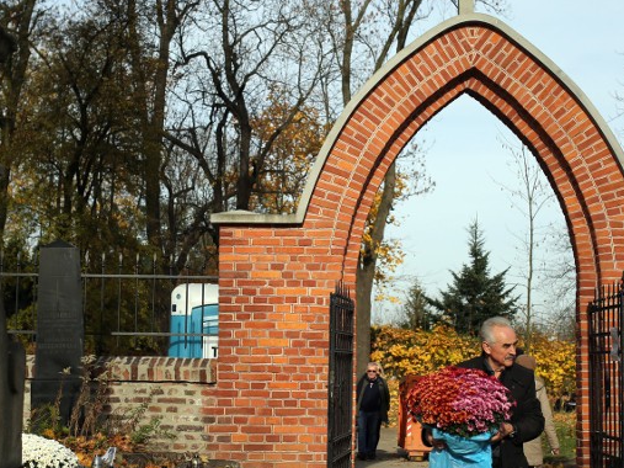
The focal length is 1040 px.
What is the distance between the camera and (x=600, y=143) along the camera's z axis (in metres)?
11.3

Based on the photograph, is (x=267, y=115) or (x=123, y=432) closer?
(x=123, y=432)

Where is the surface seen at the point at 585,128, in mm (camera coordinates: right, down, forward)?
(2971, -1143, 11337)

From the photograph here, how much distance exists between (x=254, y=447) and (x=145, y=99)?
13.7 metres

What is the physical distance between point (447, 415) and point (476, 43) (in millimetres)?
6181

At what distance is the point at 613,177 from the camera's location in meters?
11.3

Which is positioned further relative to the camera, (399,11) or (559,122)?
(399,11)

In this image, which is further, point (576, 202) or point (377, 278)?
point (377, 278)

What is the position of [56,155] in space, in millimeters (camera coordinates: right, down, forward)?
(-5185, -1581, 21190)

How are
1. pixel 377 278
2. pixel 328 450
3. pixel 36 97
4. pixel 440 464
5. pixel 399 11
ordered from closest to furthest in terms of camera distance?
pixel 440 464, pixel 328 450, pixel 36 97, pixel 399 11, pixel 377 278

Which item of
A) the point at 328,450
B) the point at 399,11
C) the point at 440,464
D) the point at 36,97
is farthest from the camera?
the point at 399,11

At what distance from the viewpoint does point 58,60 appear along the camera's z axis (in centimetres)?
2255

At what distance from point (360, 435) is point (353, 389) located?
18.4 feet

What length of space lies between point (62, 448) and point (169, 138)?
18150 millimetres

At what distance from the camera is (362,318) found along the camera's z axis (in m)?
23.9

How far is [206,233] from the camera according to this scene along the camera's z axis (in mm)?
32197

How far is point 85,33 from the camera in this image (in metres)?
22.6

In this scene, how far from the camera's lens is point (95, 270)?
20725 mm

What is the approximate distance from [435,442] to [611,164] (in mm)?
5703

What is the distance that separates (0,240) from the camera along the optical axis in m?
18.5

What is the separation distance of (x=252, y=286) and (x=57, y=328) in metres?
2.14

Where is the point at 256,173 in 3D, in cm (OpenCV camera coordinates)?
(-150, -165, 2834)

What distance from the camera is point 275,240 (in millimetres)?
11069
